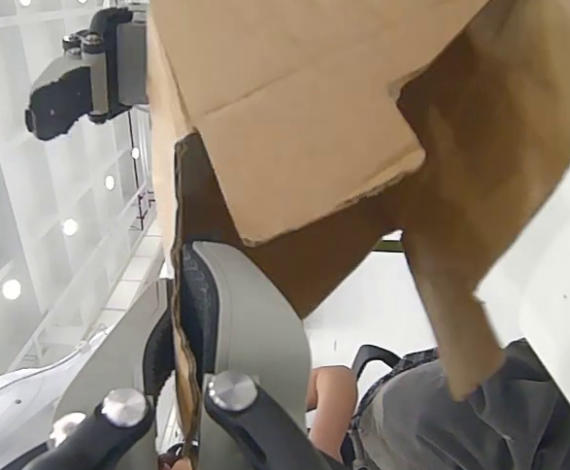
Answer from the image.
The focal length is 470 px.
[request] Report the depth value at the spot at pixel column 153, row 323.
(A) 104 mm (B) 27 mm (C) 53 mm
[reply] A
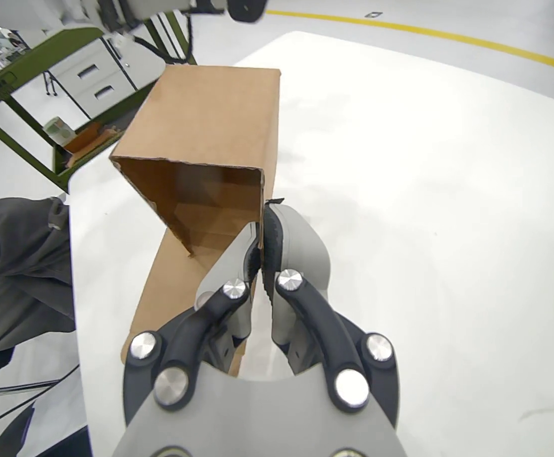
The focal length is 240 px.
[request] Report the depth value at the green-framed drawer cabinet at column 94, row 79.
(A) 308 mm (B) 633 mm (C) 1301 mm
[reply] C
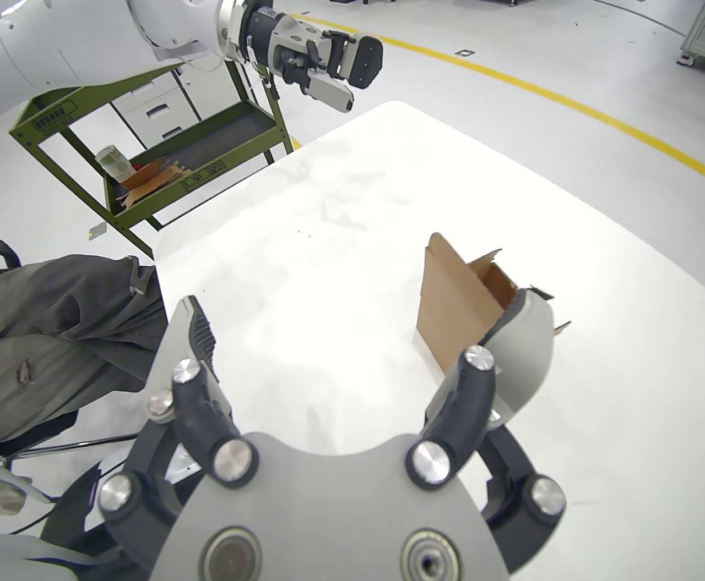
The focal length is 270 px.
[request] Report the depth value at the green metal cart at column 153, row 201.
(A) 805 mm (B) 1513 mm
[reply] A
